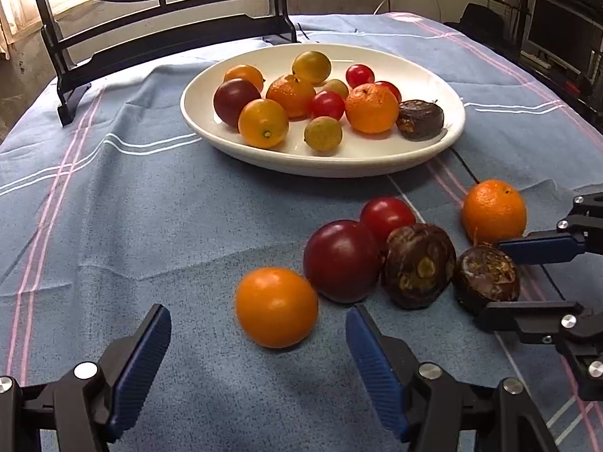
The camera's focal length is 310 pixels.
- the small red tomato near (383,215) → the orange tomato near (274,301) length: 3.0 in
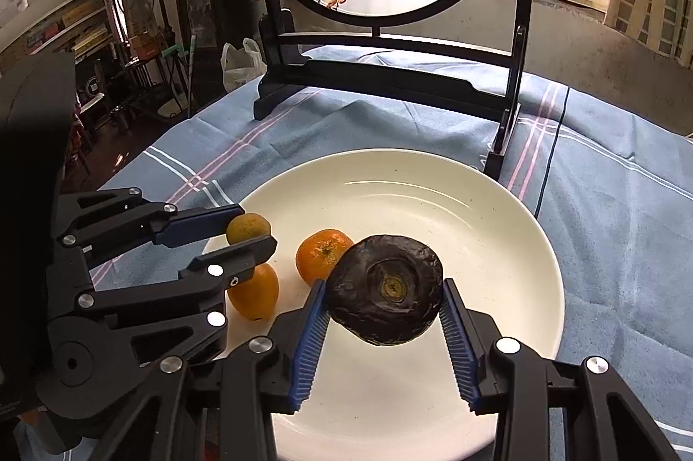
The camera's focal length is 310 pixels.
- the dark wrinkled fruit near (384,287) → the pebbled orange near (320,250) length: 3.9 in
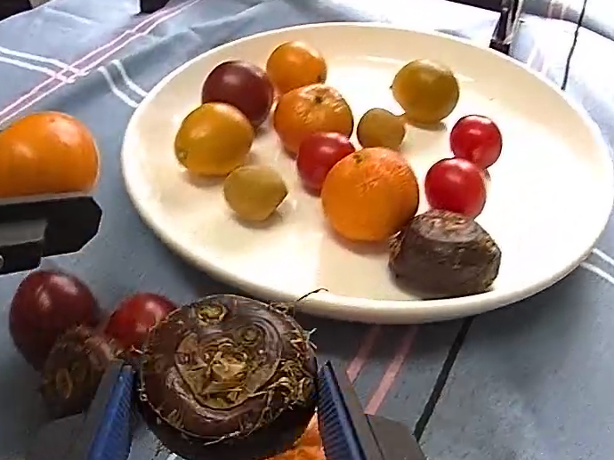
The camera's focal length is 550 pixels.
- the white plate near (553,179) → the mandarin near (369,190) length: 4.6 in
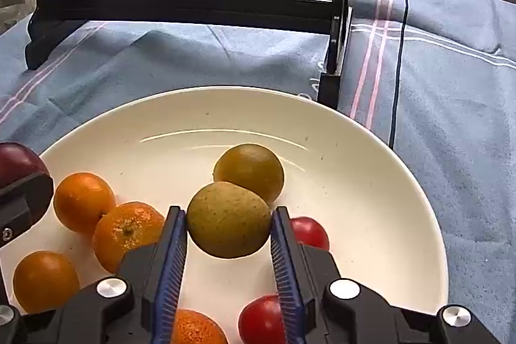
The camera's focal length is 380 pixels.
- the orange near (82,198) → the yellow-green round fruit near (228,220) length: 4.9 in
